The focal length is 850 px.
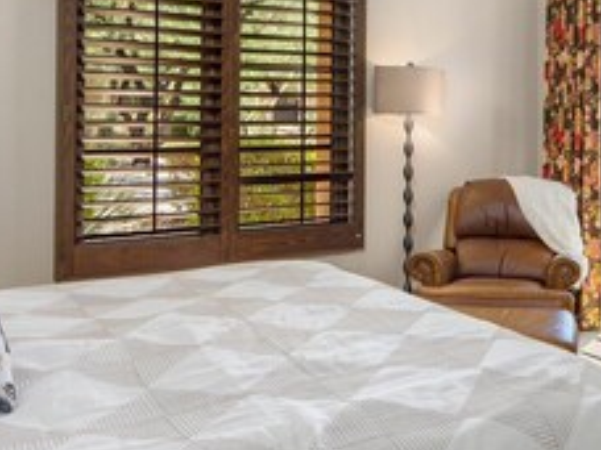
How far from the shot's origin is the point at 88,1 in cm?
407

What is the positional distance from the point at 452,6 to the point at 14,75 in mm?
2423

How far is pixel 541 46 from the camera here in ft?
17.3

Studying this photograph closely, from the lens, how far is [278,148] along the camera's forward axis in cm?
452

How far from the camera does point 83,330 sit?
2385 mm

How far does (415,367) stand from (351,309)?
0.60m

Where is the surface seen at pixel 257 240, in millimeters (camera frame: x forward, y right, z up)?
(4500, -194, -78)

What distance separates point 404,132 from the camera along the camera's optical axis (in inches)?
193

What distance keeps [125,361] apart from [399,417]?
2.51ft

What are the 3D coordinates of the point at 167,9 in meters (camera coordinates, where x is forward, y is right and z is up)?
(4.22, -0.60, 1.03)

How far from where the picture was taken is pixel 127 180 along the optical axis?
4219mm

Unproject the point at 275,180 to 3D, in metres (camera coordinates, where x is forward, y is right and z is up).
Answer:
(4.54, -0.10, 0.24)

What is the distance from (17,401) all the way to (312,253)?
9.47ft

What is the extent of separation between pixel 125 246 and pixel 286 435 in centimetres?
284

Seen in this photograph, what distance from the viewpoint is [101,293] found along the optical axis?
2.83 m

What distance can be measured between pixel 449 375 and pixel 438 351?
0.64 ft

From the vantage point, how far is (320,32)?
4.60 meters

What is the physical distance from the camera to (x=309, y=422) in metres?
1.56
